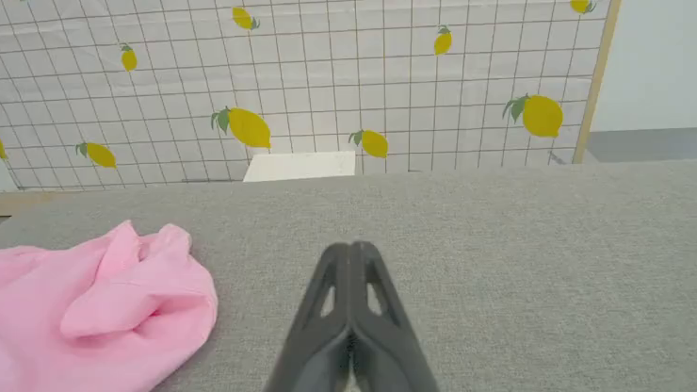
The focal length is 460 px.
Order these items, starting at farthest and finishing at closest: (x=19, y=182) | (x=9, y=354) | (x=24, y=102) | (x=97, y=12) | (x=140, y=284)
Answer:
1. (x=19, y=182)
2. (x=24, y=102)
3. (x=97, y=12)
4. (x=140, y=284)
5. (x=9, y=354)

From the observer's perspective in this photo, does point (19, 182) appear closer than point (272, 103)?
No

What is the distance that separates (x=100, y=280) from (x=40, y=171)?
91.7 cm

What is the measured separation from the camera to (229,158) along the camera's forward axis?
0.994 m

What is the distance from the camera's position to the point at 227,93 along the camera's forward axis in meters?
0.916

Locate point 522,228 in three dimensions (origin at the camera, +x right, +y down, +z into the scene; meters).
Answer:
(0.135, 0.025, 0.364)

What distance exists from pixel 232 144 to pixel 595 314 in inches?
32.32

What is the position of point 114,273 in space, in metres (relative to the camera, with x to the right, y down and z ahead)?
(-0.152, 0.050, 0.291)

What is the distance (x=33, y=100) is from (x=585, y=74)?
1086mm

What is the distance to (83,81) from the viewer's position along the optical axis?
90.2cm

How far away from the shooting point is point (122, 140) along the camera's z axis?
3.196 feet

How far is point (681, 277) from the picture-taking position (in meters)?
0.306

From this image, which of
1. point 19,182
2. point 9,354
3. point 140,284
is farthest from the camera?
point 19,182

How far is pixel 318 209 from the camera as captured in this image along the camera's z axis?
1.340 feet

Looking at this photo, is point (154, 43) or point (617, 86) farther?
point (617, 86)

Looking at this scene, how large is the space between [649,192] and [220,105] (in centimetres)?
75.9

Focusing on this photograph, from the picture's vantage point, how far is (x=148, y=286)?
0.905 ft

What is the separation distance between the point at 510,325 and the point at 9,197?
47.08 inches

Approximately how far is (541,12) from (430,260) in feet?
2.203

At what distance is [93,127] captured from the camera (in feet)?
3.141

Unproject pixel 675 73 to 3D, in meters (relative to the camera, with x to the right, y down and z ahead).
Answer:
(0.733, -0.274, 1.060)

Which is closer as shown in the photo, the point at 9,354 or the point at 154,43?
the point at 9,354

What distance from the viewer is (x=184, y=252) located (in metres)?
0.323
